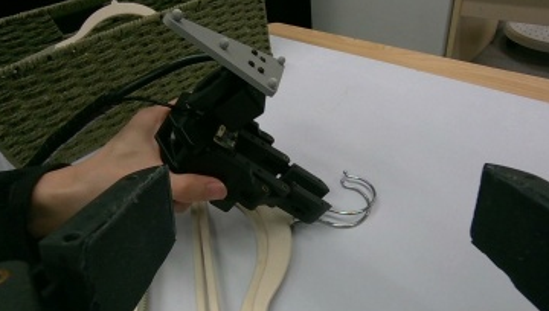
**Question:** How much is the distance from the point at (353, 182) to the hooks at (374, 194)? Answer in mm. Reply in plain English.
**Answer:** distance from the point at (353, 182) to the hooks at (374, 194) is roughly 25 millimeters

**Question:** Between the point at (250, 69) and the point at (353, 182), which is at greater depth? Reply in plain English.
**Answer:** In terms of distance to the camera, between the point at (250, 69) and the point at (353, 182) the larger belongs to the point at (353, 182).

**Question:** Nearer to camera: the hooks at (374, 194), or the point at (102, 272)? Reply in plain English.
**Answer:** Comparing how far the hooks at (374, 194) and the point at (102, 272) are from the camera, the nearer is the point at (102, 272).

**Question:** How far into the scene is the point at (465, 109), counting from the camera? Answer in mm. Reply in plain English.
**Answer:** Looking through the camera, the point at (465, 109) is about 358 millimeters away.

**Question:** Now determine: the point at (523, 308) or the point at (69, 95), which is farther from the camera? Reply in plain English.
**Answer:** Seen from the camera, of the point at (523, 308) and the point at (69, 95) the further one is the point at (69, 95).

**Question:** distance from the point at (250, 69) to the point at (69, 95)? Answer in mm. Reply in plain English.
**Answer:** In the real scene, the point at (250, 69) and the point at (69, 95) are separated by 266 millimeters, point to point.

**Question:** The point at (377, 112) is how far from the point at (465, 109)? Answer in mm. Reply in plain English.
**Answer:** Measured point to point, the point at (465, 109) and the point at (377, 112) are 96 millimeters apart.

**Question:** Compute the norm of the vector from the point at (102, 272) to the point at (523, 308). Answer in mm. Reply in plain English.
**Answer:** The Euclidean distance from the point at (102, 272) to the point at (523, 308) measures 241 millimeters.

